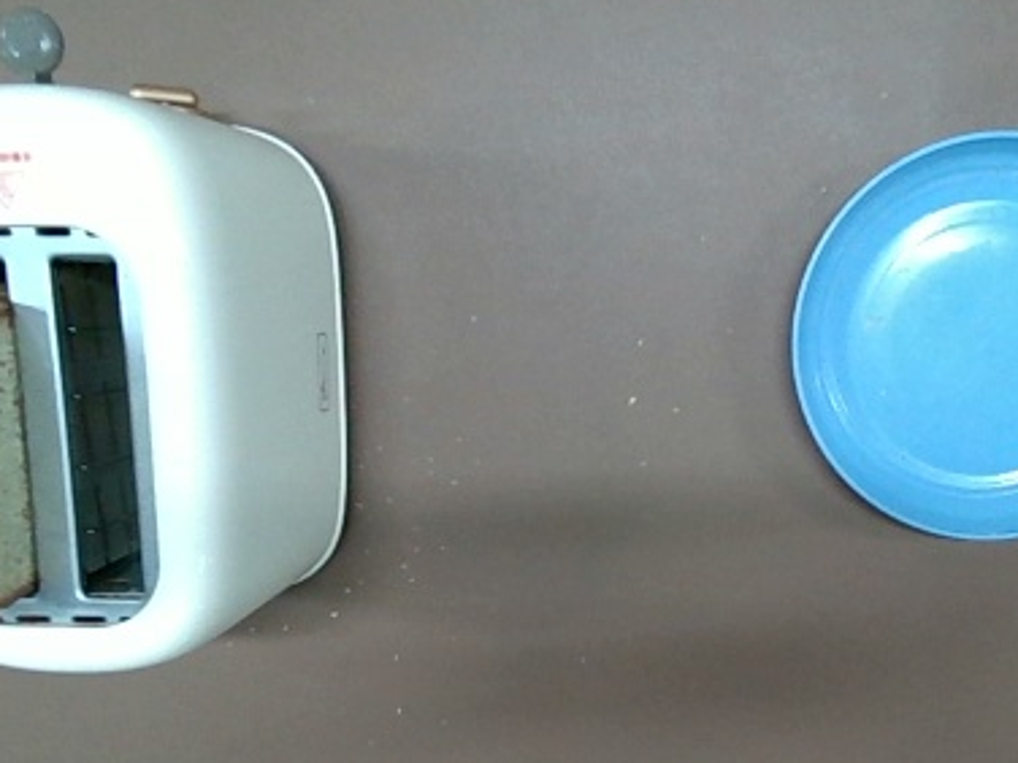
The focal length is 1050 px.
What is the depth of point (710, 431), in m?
0.547
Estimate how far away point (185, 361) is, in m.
0.385
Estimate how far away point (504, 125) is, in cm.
52.2
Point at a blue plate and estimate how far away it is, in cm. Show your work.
Location: (997, 334)
Edge pixels: (996, 133), (996, 539)
Span in the image = 539 - 133 = 406 px
Physical span ≈ 20.0 cm
Distance = focal length × physical span / span in the image = 1050 × 20.0 / 406 = 51.7 cm
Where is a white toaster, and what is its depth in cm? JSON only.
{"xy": [217, 415], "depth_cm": 39.7}
